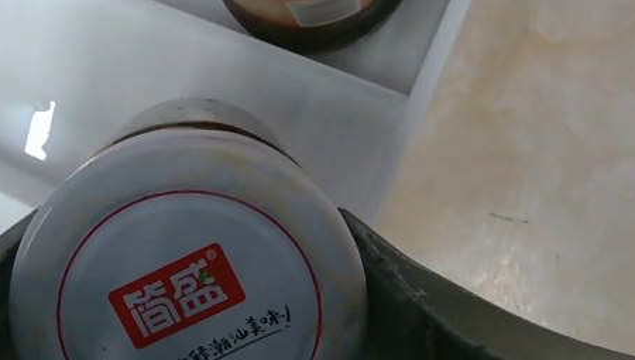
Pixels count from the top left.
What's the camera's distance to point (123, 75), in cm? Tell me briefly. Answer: In this image, the depth of point (123, 75) is roughly 22.6 centimetres.
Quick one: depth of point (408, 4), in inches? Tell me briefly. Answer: Point (408, 4) is at a depth of 8.6 inches.
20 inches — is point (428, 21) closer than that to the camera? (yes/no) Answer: Yes.
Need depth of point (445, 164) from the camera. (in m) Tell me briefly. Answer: From the lens, point (445, 164) is about 0.224 metres away.
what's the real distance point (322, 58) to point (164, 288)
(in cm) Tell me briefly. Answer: The 3D distance between point (322, 58) and point (164, 288) comes to 14.0 centimetres.
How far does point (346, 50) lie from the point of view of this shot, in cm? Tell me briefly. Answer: Seen from the camera, point (346, 50) lies at a depth of 22.1 centimetres.
